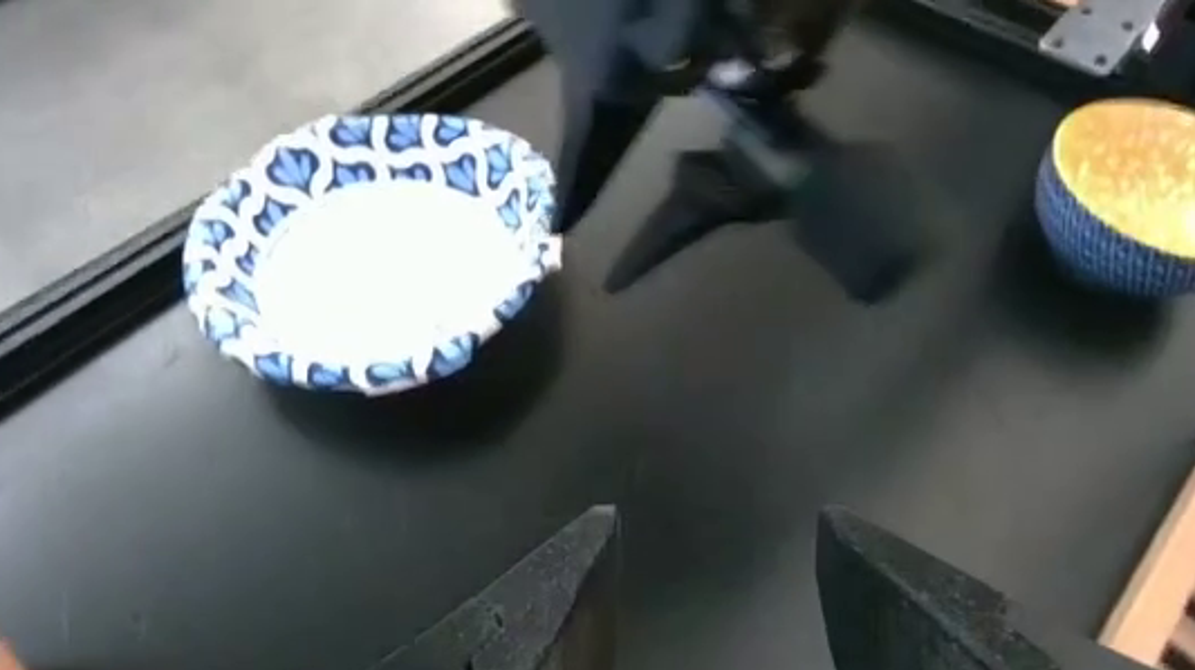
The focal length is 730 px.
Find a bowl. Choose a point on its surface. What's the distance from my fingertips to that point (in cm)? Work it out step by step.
Where the fingertips would meet: at (721, 537), depth ≈ 11.0 cm
Bowl: at (371, 243), depth ≈ 39.9 cm
Forward = object depth - fingertip depth = 39.9 - 11.0 = 28.9 cm
Right of the fingertips ≈ -16.6 cm
Down from the fingertips ≈ -11.1 cm
Distance = √(forward² + right² + down²) = √(28.9² + (-16.6)² + (-11.1)²) = 35.1 cm
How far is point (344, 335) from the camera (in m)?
0.373
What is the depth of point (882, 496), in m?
0.336
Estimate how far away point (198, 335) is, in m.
0.372
